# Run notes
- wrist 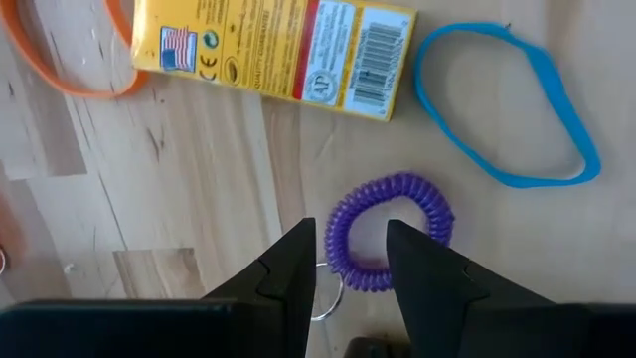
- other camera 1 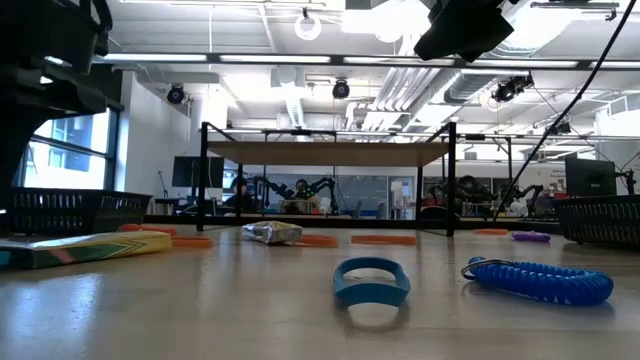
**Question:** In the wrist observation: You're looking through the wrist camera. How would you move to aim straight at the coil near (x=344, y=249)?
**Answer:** Left: 0.000 metres / down: 0.016 metres.

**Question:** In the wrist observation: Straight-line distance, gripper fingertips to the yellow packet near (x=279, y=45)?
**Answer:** 0.069 metres.

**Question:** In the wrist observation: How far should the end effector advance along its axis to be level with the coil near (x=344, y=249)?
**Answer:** 0.019 metres.

